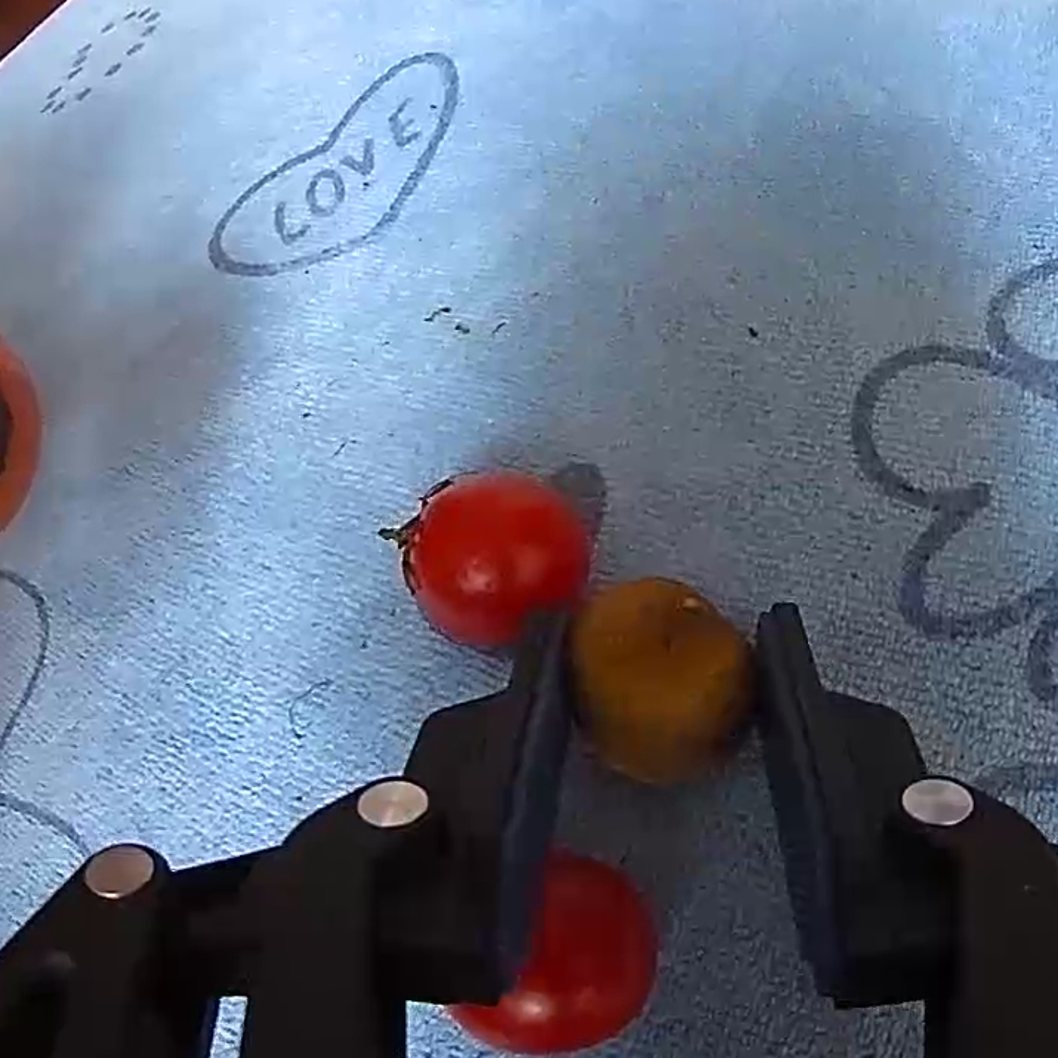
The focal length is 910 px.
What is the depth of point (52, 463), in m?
0.187
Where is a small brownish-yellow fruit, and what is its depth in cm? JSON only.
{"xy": [663, 676], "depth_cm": 11.1}
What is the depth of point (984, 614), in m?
0.124
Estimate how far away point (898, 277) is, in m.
0.163
